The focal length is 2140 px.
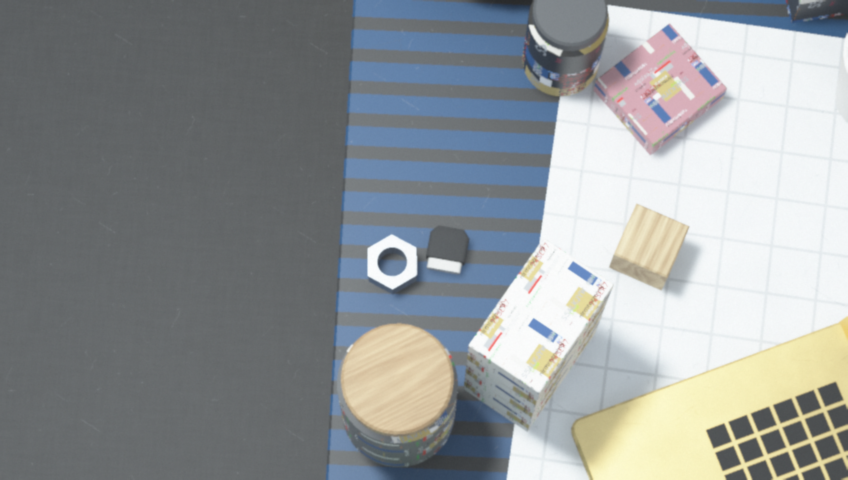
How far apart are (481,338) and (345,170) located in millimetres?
266

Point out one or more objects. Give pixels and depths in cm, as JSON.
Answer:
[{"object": "cube", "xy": [649, 246], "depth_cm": 168.0}, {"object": "plug", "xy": [447, 249], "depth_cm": 171.4}]

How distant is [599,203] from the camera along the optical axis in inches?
68.36

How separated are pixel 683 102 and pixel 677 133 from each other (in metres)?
0.031

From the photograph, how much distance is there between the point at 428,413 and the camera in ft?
5.086

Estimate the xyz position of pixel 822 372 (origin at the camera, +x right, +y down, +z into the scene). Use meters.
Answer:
(0.314, 0.105, 1.690)

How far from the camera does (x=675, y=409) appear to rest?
1.681 m

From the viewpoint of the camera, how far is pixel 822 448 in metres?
1.673

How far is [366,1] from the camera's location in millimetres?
1781

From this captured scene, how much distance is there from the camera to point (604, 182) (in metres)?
1.741

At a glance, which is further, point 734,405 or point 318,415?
point 318,415

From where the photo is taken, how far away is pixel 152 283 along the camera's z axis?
92.34 inches

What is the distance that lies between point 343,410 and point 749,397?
335mm

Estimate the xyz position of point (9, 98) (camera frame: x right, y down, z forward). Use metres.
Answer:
(-0.464, -0.158, 2.399)

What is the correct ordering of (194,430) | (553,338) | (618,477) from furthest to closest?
(194,430) → (618,477) → (553,338)

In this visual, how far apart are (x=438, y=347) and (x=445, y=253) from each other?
165 mm

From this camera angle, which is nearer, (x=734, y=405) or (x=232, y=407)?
(x=734, y=405)

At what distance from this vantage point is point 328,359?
232.5 cm
